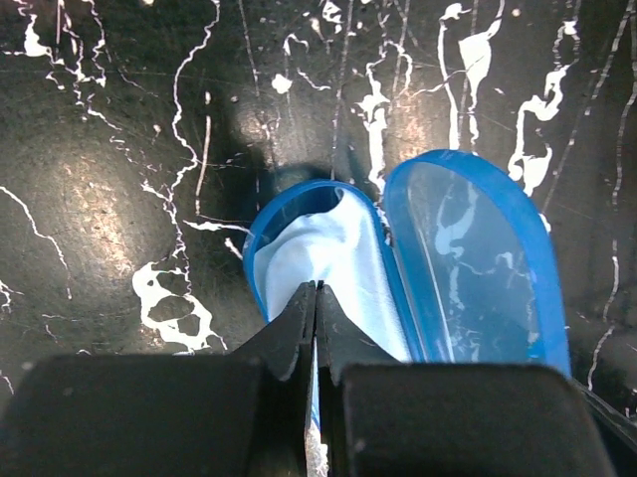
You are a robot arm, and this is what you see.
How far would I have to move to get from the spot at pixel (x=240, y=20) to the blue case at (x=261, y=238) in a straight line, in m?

0.077 m.

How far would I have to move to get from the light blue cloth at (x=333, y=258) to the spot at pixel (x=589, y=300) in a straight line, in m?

0.170 m.

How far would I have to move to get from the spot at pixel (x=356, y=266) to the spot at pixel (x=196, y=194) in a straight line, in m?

0.067 m.

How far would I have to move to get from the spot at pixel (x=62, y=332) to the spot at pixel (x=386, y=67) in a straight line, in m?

0.161 m.

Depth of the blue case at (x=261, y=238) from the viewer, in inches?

6.0 in.

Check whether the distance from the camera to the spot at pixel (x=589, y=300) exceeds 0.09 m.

Yes.

